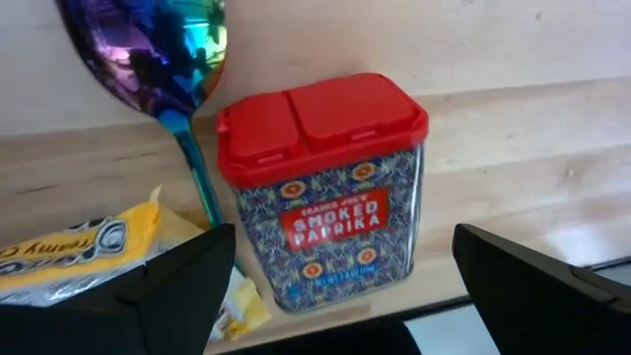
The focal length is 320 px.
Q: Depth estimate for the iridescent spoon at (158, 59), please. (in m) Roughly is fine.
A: 0.09 meters.
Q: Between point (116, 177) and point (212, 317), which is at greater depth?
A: Point (116, 177).
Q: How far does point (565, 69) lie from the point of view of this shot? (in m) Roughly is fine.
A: 0.15 meters.
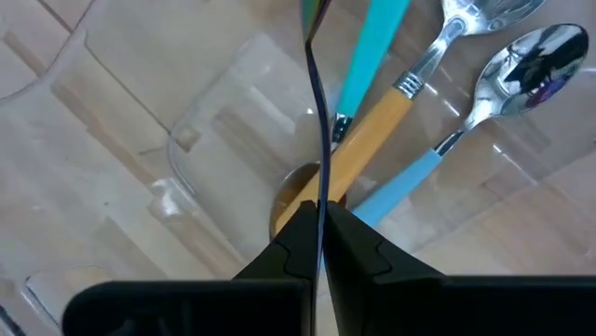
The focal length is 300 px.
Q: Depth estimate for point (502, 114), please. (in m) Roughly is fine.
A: 0.14 meters.
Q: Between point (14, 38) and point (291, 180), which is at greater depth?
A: Point (14, 38).
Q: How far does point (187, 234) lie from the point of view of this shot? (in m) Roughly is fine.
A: 0.21 meters.
